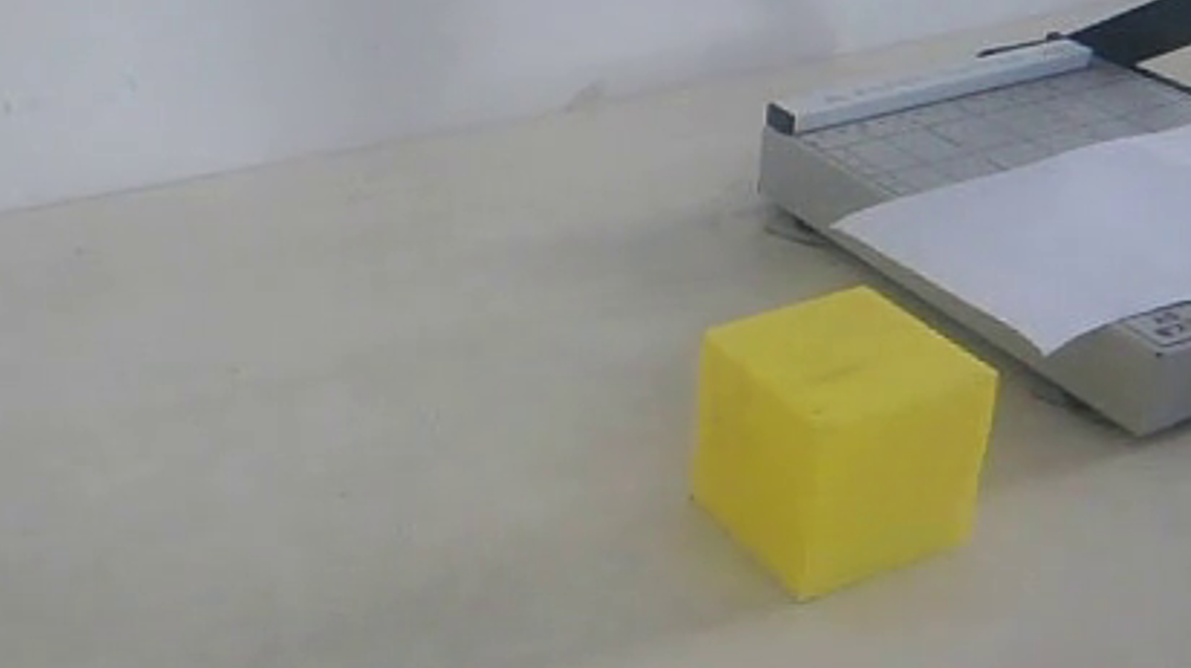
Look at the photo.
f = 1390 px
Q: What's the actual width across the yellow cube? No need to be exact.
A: Around 81 mm across.
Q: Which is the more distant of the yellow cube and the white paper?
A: The more distant is the white paper.
